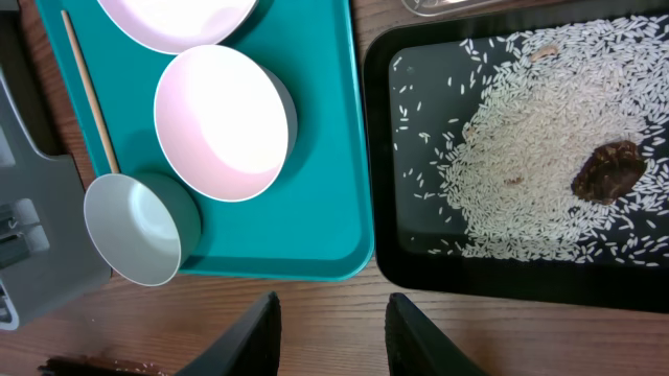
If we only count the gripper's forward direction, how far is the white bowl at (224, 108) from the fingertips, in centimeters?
22.6 centimeters.
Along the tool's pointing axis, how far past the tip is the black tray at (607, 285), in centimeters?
Close to 11.6 centimeters.
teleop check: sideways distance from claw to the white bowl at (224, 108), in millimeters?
96 millimeters to the left, more or less.
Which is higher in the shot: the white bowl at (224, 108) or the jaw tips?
In the shot, the white bowl at (224, 108) appears higher than the jaw tips.
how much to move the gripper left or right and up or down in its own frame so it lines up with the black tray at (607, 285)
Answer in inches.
It's 7.7 inches to the right and 3.6 inches down in the gripper's frame.
